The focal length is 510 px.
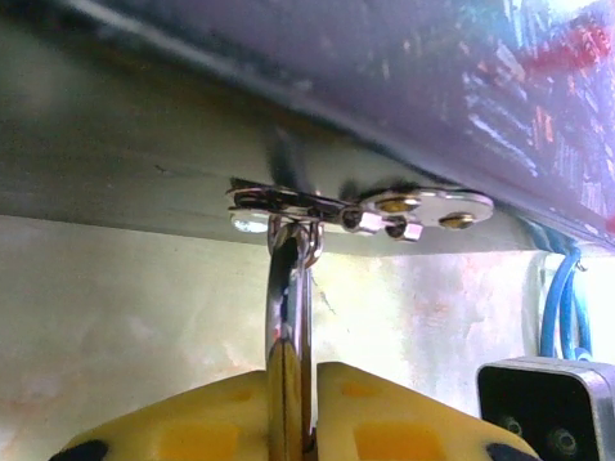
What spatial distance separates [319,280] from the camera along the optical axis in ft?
0.566

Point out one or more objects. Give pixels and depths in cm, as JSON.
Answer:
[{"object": "padlock", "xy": [287, 316], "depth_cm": 7.4}]

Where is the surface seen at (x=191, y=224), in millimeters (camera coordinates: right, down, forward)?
(-25, -1, 107)

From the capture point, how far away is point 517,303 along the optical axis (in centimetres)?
33.1

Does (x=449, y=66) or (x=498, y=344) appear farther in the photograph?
(x=498, y=344)

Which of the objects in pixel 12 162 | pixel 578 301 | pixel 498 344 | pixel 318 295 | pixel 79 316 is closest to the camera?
pixel 12 162

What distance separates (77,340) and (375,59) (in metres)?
0.087

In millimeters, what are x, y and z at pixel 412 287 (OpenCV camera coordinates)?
(45, 25, 222)

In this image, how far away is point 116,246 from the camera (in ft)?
0.374

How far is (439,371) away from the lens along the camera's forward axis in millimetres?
238

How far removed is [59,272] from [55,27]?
8.2 cm

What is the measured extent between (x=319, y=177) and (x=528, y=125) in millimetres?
46

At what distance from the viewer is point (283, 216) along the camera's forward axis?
77mm

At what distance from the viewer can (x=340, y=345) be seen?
179 millimetres

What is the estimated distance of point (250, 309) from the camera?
0.146m

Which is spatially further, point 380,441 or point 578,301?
point 578,301

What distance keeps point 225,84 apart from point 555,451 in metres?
0.164

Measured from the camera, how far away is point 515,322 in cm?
32.4
